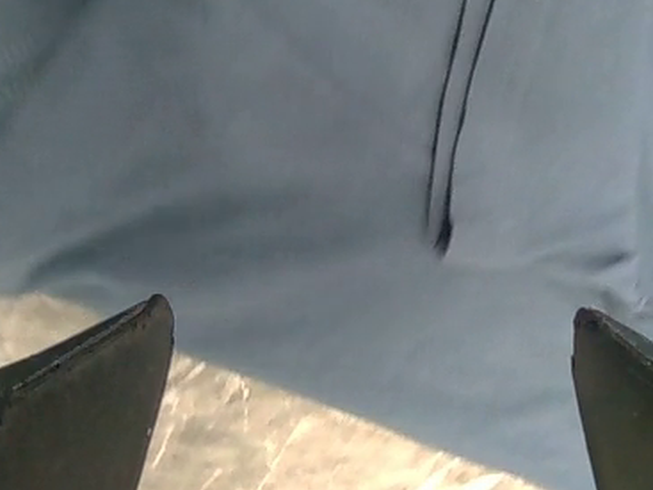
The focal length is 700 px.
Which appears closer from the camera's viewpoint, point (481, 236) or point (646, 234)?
point (481, 236)

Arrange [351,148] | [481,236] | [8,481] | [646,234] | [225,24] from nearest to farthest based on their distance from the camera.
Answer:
[8,481], [225,24], [351,148], [481,236], [646,234]

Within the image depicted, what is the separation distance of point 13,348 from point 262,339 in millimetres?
78

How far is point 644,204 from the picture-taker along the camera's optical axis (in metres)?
0.279

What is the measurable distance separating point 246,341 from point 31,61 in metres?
0.113

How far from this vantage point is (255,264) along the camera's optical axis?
23.5 centimetres

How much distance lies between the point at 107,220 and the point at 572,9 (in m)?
0.163

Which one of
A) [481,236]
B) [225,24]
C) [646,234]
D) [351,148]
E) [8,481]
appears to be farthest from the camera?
[646,234]

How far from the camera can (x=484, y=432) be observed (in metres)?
0.315

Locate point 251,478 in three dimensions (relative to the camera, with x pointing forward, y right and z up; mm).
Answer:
(283, -29, -93)

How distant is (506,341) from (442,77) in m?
0.123

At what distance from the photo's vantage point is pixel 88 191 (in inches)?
8.12

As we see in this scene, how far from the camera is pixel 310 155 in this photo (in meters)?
0.222

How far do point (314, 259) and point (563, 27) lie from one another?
0.379 ft

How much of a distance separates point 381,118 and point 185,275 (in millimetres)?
80

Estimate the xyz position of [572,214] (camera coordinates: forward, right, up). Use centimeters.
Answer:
(26.9, 9.8, 1.2)

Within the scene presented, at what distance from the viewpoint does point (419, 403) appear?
29.3cm

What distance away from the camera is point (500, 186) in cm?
25.1

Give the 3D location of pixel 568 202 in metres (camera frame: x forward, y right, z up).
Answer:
(0.265, 0.095, 0.017)

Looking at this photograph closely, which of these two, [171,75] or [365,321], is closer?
[171,75]

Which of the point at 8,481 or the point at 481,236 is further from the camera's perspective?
the point at 481,236

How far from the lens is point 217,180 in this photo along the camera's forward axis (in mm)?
217

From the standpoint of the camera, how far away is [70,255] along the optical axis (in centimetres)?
21.4
